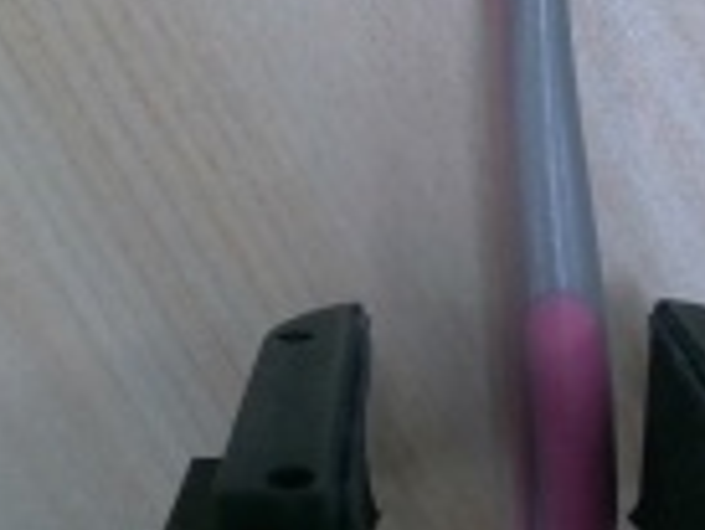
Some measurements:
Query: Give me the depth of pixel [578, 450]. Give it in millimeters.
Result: 92 mm
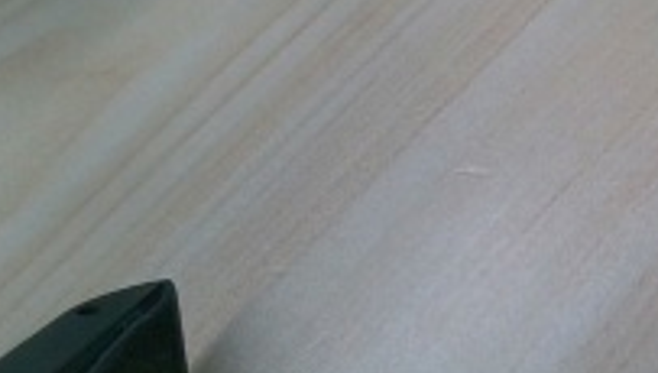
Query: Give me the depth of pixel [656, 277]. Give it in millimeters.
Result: 99 mm
